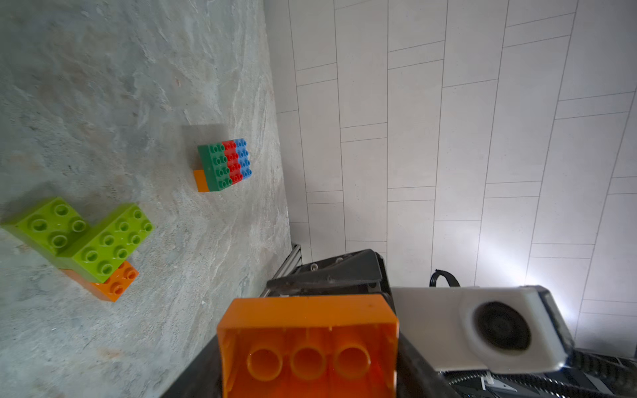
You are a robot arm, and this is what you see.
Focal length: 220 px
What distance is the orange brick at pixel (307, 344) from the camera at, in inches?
3 in.
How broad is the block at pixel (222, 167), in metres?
0.03 m.
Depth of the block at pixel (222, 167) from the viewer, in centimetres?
34 cm.
